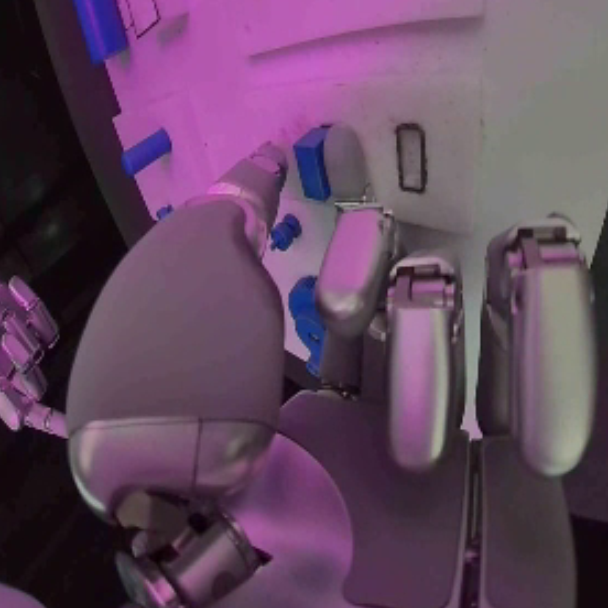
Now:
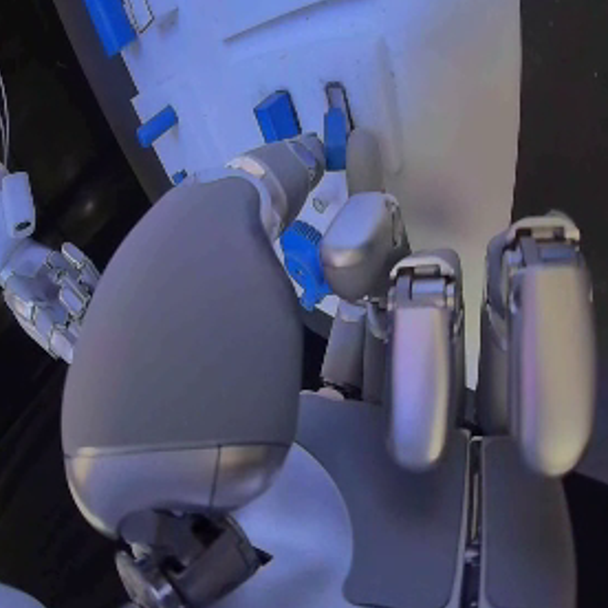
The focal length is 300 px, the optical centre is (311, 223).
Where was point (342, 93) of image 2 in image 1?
[419, 138]
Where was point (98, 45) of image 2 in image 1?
[81, 50]
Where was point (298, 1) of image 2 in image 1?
[379, 17]
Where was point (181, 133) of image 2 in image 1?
[174, 163]
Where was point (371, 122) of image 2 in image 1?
[447, 176]
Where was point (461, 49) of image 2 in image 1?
[564, 106]
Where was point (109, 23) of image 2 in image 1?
[97, 24]
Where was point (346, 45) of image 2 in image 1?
[435, 81]
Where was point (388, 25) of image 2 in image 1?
[487, 66]
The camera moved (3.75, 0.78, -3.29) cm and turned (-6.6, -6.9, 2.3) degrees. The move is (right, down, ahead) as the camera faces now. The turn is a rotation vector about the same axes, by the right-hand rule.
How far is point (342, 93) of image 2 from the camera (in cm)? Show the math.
Same point in image 1: (419, 138)
Lens distortion: too large to triangulate
Estimated depth ≈ 13.1 cm
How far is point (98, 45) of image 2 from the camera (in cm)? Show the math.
Same point in image 1: (81, 50)
Lens distortion: too large to triangulate
Estimated depth ≈ 35.6 cm
